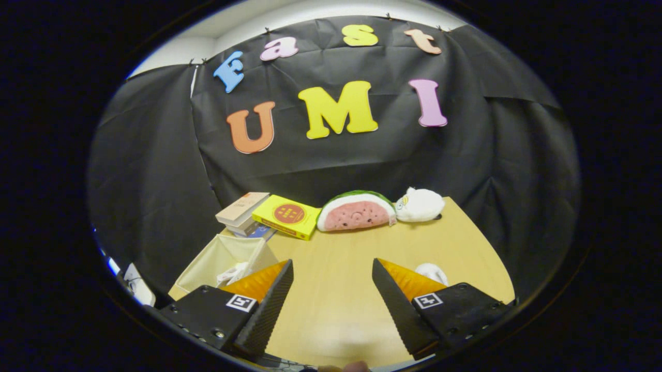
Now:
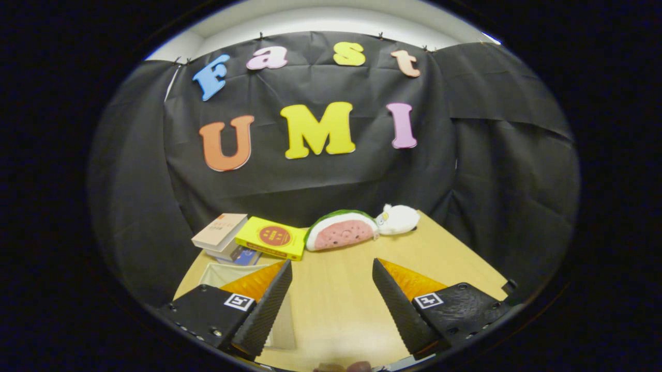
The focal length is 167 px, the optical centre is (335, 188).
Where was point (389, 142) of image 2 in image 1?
[415, 120]
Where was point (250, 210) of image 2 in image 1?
[274, 188]
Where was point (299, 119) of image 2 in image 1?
[316, 100]
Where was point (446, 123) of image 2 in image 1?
[479, 102]
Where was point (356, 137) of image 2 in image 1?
[378, 115]
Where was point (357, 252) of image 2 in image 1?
[368, 238]
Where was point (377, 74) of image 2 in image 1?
[394, 52]
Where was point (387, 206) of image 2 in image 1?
[410, 190]
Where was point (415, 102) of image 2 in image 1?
[441, 78]
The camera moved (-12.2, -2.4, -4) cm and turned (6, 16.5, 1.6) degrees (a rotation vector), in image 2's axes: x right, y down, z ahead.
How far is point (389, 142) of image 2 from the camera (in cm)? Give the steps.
In image 1: (415, 120)
Lens distortion: too large to triangulate
Depth ≈ 82.3 cm
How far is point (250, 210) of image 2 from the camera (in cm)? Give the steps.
In image 1: (274, 188)
Lens distortion: too large to triangulate
Depth ≈ 79.5 cm
